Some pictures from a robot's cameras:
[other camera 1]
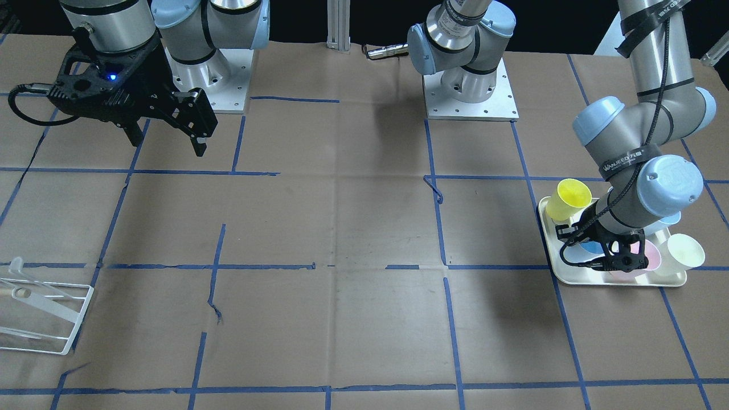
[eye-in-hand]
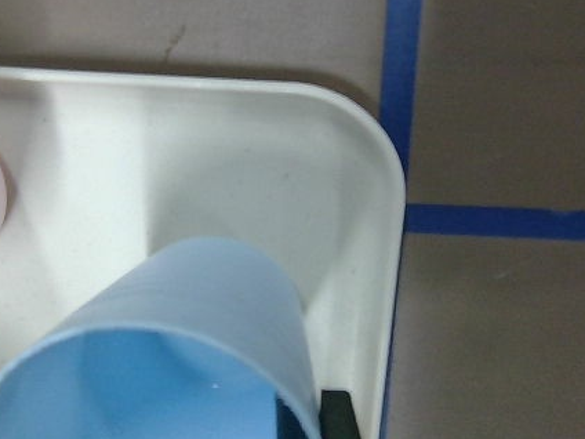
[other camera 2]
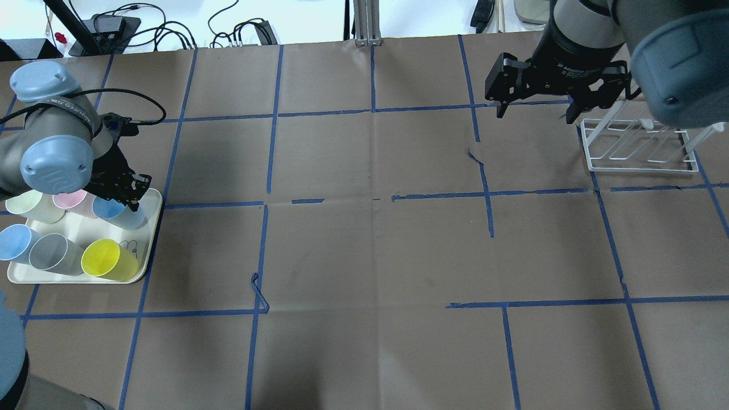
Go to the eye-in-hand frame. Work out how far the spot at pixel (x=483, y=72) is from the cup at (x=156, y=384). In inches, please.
about 5.4 inches
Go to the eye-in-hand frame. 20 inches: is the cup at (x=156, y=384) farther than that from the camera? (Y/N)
N
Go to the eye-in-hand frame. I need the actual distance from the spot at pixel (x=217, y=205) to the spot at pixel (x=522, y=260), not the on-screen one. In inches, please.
about 3.9 inches
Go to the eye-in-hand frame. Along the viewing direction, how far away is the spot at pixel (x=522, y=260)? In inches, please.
about 8.2 inches
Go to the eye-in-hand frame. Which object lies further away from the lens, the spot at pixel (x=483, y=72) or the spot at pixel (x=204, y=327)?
the spot at pixel (x=483, y=72)
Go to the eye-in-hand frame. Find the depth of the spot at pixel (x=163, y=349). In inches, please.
about 8.2 inches
